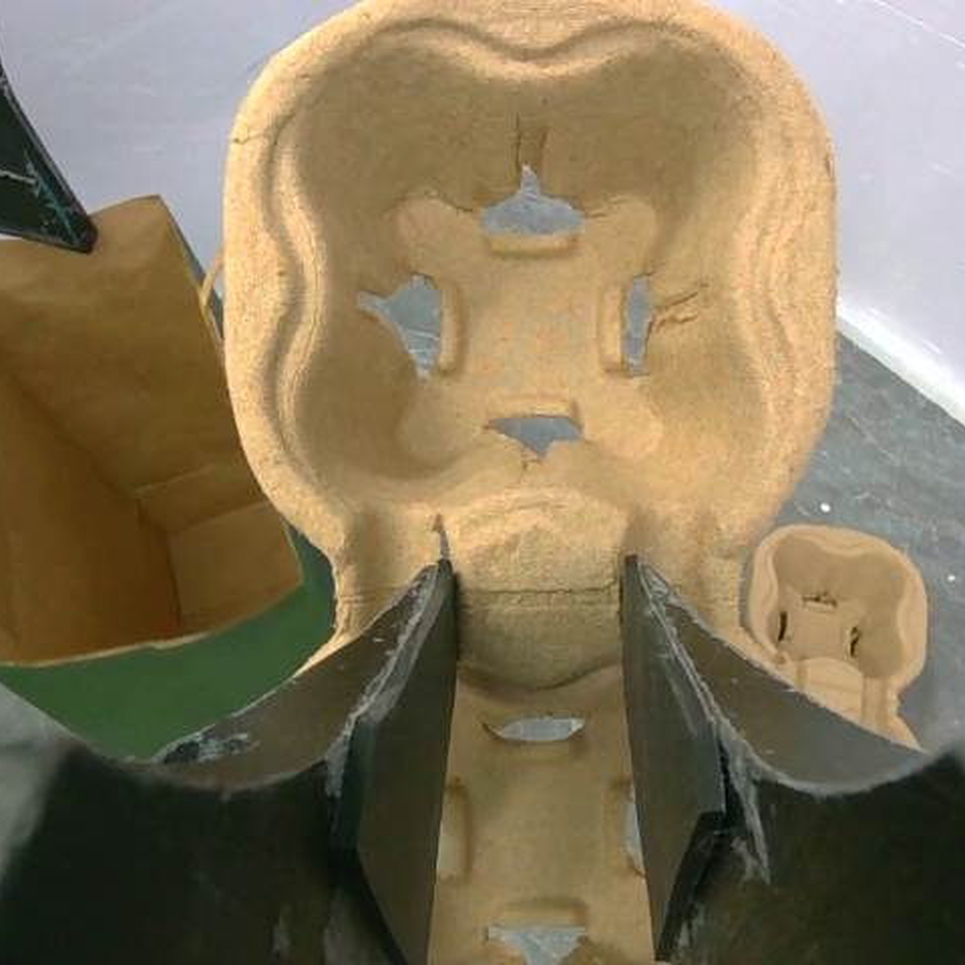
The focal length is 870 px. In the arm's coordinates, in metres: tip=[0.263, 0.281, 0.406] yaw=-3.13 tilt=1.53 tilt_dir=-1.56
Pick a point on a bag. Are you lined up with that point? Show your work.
Bag: at (141, 584)
Where the gripper would land if it went straight down: (539, 583)
Error right in the image ≈ -0.221 m
Error up in the image ≈ 0.171 m
Image right, in the arm's axes = (cos(yaw), sin(yaw)) = (cos(-3.13), sin(-3.13)) = (-1.000, -0.012)
Image up, in the arm's axes = (-sin(yaw), cos(yaw)) = (0.012, -1.000)
Move = error right * image right + error up * image up = -0.221 * (-1.000, -0.012) + 0.171 * (0.012, -1.000) = (0.223, -0.168) m
Target = tip + move = (0.263, 0.281) + (0.223, -0.168) = (0.486, 0.113) m
Length of the move = sqrt(0.223^2 + (-0.168)^2) = 0.279 m
Lined up (within 0.02 m)? 0.279 >= 0.02, so no
